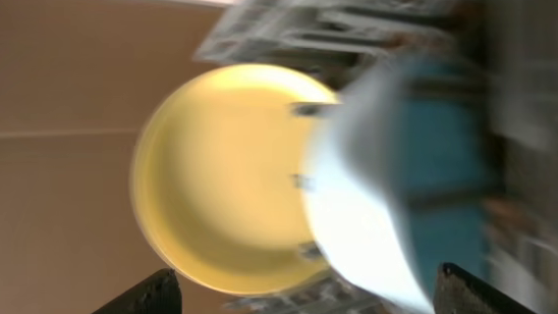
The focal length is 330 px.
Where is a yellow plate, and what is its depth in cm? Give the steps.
Position in the image: (215, 195)
Endpoints: (225, 291), (237, 65)
Apparent size = √((237 - 225)² + (291 - 65)²) = 226 px
True size ≈ 17.7 cm
Distance = focal length · true size / apparent size = 330 · 17.7 / 226 = 25.8 cm
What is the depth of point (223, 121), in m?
0.266
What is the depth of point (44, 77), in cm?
48.2
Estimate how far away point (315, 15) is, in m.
0.305
